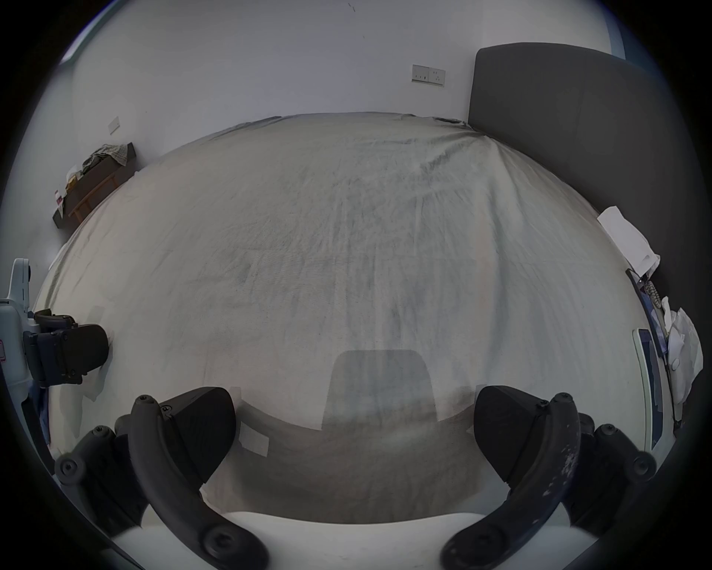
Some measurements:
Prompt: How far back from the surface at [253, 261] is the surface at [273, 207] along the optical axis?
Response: about 4.6 cm

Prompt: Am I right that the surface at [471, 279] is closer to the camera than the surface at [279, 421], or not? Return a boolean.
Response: false

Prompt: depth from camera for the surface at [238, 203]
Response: about 19.6 cm

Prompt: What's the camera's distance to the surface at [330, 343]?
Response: about 10.1 cm

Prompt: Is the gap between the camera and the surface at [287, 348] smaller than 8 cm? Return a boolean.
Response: false

